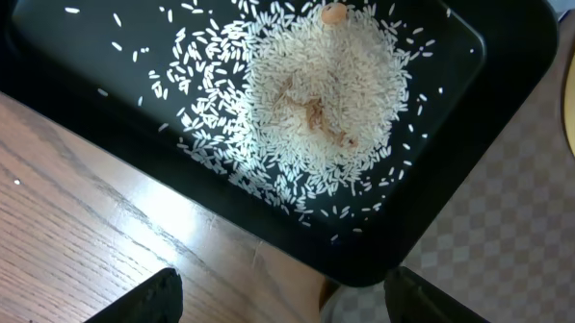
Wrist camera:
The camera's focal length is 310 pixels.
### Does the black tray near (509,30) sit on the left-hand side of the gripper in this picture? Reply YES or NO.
NO

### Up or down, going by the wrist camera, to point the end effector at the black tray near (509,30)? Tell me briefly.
The gripper should go up.

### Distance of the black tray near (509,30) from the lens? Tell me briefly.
Estimated at 18.2 cm.

